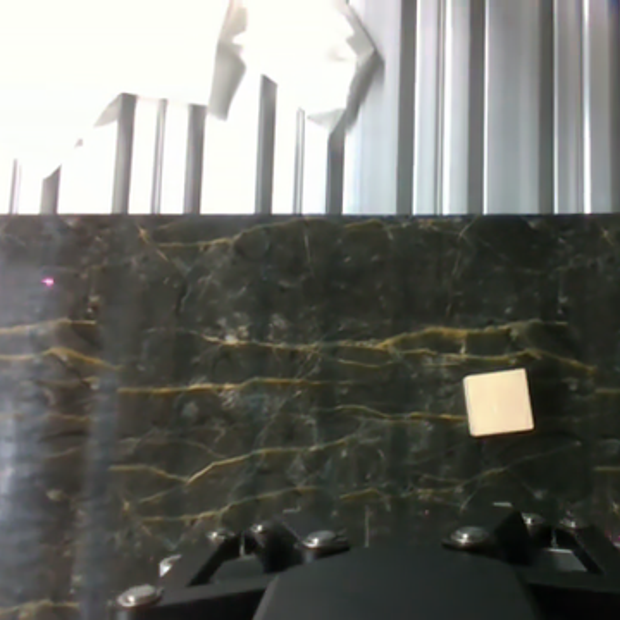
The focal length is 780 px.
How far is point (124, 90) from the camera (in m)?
0.441
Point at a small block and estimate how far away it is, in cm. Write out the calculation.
Location: (498, 396)
Endpoints: (494, 372), (502, 433)
Size in pixels = sqrt((502 - 494)^2 + (433 - 372)^2) = 62 px
Real size ≈ 3.1 cm
Distance = focal length * real size / size in pixels = 780 * 3.1 / 62 = 39.0 cm
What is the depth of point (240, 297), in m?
0.430
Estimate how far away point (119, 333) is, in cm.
42.7
